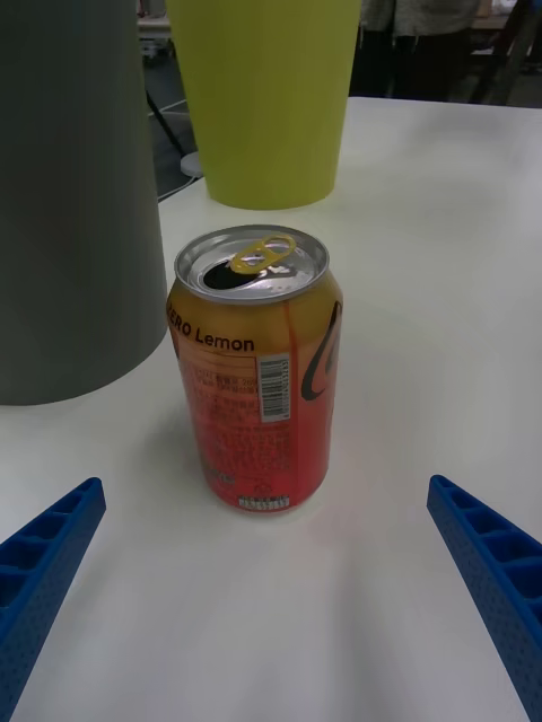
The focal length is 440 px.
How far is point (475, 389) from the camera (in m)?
0.278
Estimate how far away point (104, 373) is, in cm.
29.0
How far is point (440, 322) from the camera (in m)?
0.332
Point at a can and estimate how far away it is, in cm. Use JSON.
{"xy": [254, 336], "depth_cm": 14.5}
